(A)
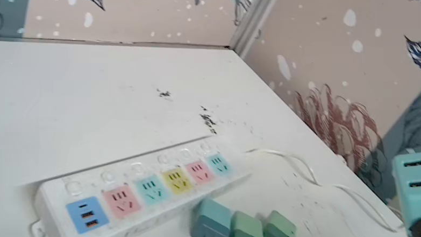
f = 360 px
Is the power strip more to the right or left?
left

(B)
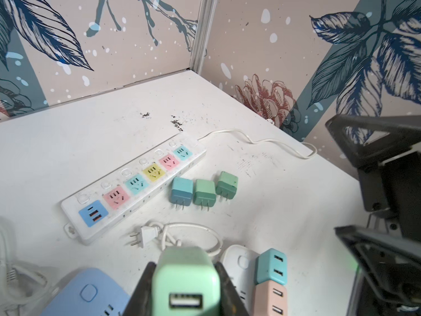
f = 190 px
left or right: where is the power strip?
left

